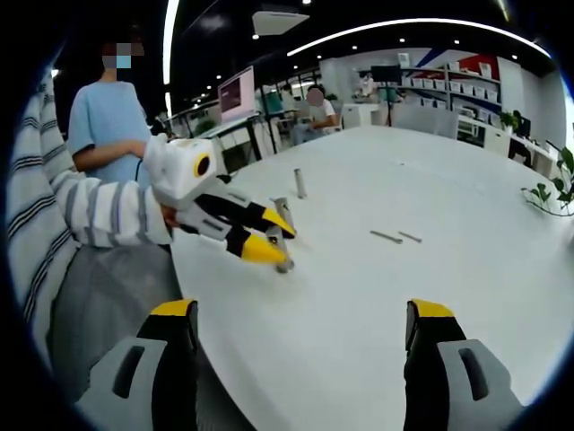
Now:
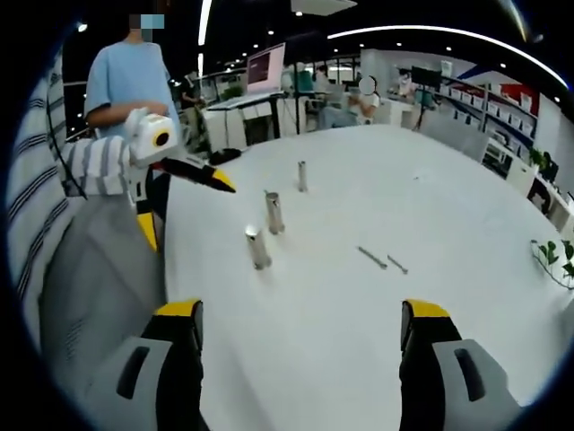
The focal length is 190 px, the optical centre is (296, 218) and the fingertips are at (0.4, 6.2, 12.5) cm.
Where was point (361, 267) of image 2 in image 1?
[378, 248]
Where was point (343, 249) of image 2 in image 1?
[357, 236]
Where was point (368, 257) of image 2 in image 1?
[382, 237]
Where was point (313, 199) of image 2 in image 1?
[314, 202]
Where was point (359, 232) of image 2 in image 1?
[366, 218]
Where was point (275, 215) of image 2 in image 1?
[287, 219]
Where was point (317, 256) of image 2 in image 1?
[335, 248]
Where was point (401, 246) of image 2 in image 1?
[407, 222]
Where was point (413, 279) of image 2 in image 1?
[427, 246]
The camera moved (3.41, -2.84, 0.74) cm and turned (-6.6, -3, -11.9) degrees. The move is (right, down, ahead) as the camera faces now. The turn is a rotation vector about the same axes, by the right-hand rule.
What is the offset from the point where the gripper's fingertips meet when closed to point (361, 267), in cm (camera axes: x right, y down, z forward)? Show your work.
In image 1: (378, 248)
Lens distortion: small
With the camera's turn undone = (378, 248) rotated by (6.6, 3, 11.9) degrees = (383, 244)
Disparity in y = 244 - 267 = -23 px
Pixels from centre = 244 - 218 = 26 px
Depth = (focal length * move down - pixels from centre * move ahead) / disparity = (190 * (-2.84) - 26 * 0.74) / (-23) = (-539.6 - 19.24) / (-23) = -558.84 / (-23) = 24.3 cm
Right of the camera ~ 8.8 cm
Down from the camera ~ 6.7 cm
From the fingertips = (right, down, depth) - fingertips = (8.8, 6.7, 24.3) - (0.4, 6.2, 12.5) = (8.4, 0.5, 11.8) cm
Between the fingers? no
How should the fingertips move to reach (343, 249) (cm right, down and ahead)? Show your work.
In image 1: (357, 236)
Lens distortion: small
With the camera's turn undone = (357, 236) rotated by (6.6, 3, 11.9) degrees = (365, 228)
Disparity in x = 365 - 343 = 22 px
Pixels from centre = 365 - 296 = 69 px
Depth = (focal length * move right - pixels from centre * move ahead) / disparity = (190 * 3.41 - 69 * 0.74) / 22 = (647.9 - 51.06) / 22 = 596.84 / 22 = 27.1 cm
Right of the camera ~ 6.9 cm
Down from the camera ~ 4.5 cm
From the fingertips = (right, down, depth) - fingertips = (6.9, 4.5, 27.1) - (0.4, 6.2, 12.5) = (6.5, -1.7, 14.6) cm
Between the fingers? no
